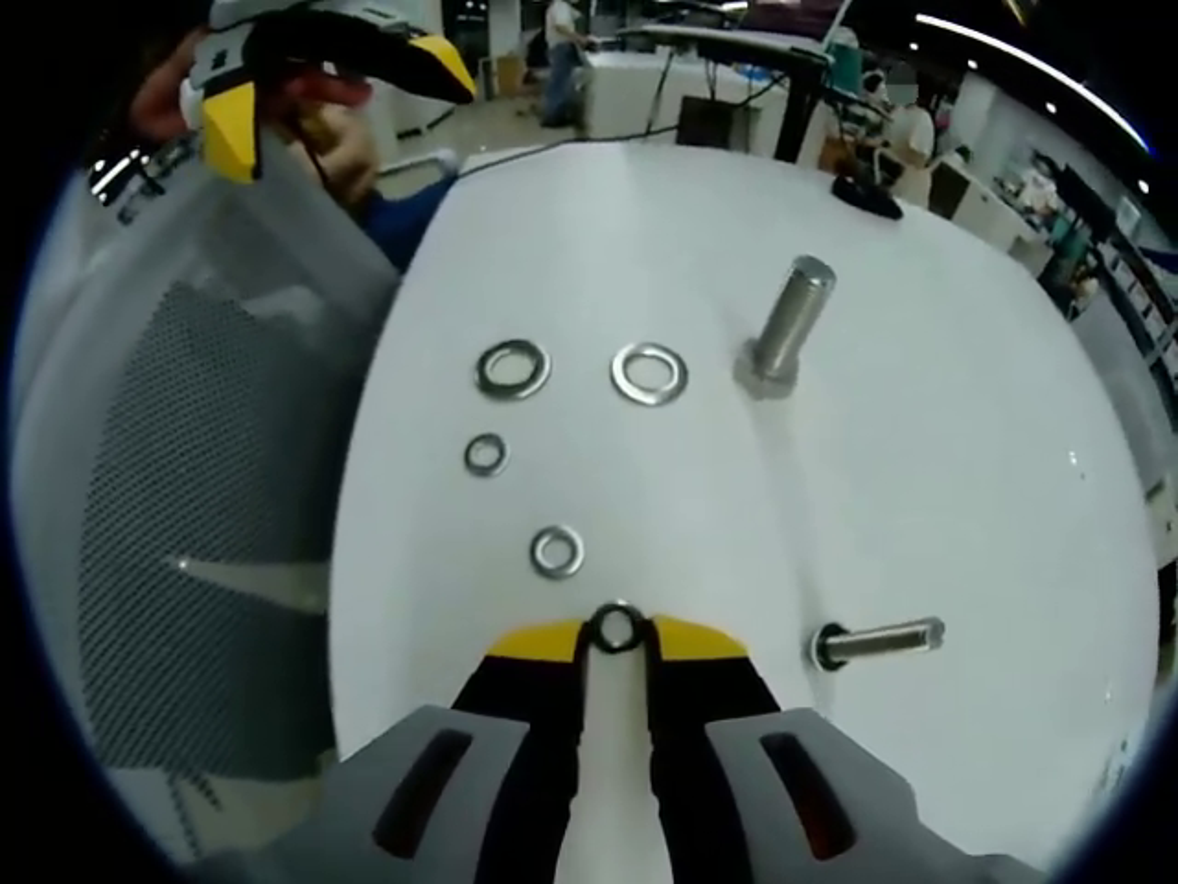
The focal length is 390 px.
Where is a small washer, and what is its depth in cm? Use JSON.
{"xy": [665, 395], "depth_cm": 17.0}
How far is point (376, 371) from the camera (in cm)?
17.9
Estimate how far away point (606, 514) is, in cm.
14.4
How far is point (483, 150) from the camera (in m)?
2.401
